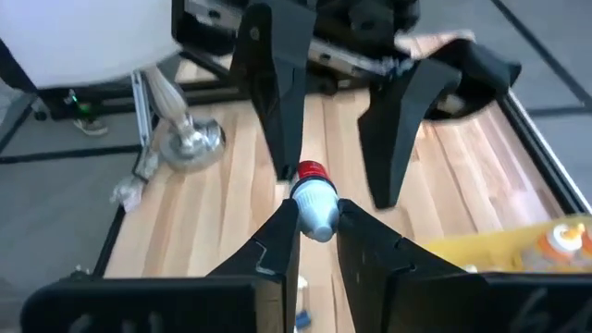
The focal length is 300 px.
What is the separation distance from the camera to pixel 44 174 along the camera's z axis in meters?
1.784

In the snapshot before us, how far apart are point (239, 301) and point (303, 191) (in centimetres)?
7.2

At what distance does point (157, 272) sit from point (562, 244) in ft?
1.785

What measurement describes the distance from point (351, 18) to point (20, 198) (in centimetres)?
222.1

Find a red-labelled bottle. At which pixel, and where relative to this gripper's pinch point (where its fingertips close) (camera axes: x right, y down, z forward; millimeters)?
(314, 201), offset (-3, -6, -8)

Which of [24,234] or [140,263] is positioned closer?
[140,263]

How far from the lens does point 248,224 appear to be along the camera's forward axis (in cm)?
50.5

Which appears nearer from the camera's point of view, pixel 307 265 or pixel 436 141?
pixel 307 265

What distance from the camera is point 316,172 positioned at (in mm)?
119

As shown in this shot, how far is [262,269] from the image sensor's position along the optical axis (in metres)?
0.060

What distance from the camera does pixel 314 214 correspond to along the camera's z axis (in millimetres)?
99

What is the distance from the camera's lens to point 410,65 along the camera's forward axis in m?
0.159

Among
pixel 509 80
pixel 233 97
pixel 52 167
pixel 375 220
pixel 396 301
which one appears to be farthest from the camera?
pixel 52 167

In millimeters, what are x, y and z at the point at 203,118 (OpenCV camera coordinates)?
(-185, -94, 620)

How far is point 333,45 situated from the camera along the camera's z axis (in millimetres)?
162

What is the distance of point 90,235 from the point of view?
1489 mm

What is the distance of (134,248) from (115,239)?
0.046 m

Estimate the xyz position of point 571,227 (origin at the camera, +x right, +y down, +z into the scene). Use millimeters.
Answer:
(318, 72, 340)
